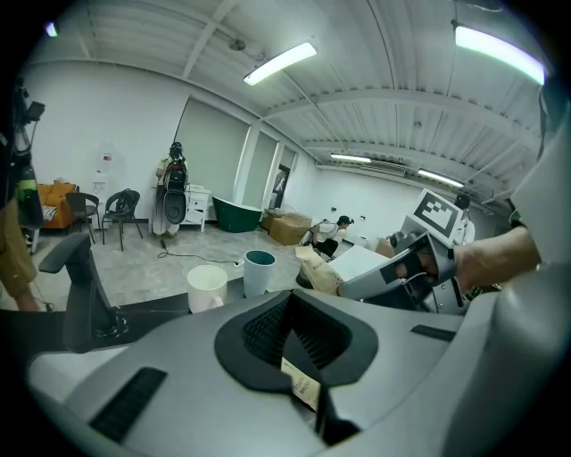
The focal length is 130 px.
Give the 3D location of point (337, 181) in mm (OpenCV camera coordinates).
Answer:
(1901, -1681, 4755)

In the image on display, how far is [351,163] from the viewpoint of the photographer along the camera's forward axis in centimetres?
425.3

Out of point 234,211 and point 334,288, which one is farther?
point 234,211

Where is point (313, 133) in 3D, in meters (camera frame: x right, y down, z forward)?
(0.728, -2.562, 3.247)

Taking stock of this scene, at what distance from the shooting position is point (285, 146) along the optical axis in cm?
389.7

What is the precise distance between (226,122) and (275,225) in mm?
2595

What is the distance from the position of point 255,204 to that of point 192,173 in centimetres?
185.9

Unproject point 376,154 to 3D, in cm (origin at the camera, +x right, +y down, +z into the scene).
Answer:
(254.3, -204.6, 317.7)

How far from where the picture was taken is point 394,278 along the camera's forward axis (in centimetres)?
12.1

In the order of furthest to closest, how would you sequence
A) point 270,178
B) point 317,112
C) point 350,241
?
point 350,241 → point 270,178 → point 317,112

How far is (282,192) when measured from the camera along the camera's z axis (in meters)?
4.64

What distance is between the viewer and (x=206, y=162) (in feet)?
7.98

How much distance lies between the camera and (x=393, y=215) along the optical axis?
3.58 metres

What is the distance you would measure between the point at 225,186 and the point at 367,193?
4337 mm

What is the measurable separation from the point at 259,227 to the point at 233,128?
8.398 feet

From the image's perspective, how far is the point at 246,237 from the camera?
2.71m

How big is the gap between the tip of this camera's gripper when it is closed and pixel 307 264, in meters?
0.08

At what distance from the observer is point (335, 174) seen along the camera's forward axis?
187.95 inches

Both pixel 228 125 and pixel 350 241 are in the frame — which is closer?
pixel 228 125

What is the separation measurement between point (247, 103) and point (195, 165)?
5.707 feet

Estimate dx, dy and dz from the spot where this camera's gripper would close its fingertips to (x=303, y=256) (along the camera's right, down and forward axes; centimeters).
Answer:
(1.6, -0.9, 8.1)

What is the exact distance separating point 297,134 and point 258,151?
1.36m

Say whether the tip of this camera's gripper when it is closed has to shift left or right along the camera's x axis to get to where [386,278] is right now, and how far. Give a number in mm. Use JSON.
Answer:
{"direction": "right", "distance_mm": 104}

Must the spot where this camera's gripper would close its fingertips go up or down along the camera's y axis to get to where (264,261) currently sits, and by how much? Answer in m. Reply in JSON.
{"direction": "down", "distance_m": 0.046}

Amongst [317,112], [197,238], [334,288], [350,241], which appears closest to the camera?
[334,288]

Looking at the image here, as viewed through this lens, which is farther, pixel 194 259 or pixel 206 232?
pixel 206 232

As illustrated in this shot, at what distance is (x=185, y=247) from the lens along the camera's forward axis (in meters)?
1.65
